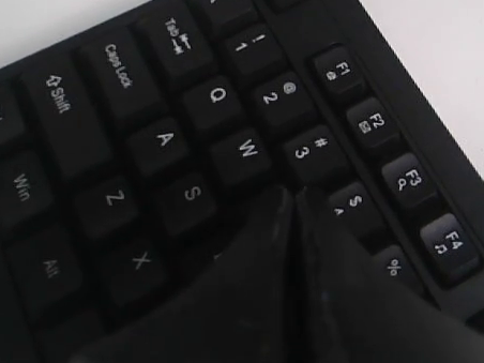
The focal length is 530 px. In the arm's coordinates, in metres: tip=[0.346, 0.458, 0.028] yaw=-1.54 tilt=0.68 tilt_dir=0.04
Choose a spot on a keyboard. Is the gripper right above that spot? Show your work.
Keyboard: at (157, 91)
Going straight down, the gripper lands at: (288, 263)
Gap right in the picture ≈ -0.040 m
Gap up in the picture ≈ 0.047 m
Picture right, in the arm's axes = (cos(yaw), sin(yaw)) = (cos(-1.54), sin(-1.54)) = (0.031, -1.000)
Picture up, in the arm's axes = (-sin(yaw), cos(yaw)) = (1.000, 0.031)
Move = gap right × picture right + gap up × picture up = -0.040 × (0.031, -1.000) + 0.047 × (1.000, 0.031) = (0.046, 0.041) m
Goal = tip + move = (0.346, 0.458) + (0.046, 0.041) = (0.392, 0.499) m
Length of the move = √(0.046² + 0.041²) = 0.062 m
Lined up (within 0.02 m)? 0.062 ≥ 0.02, so no
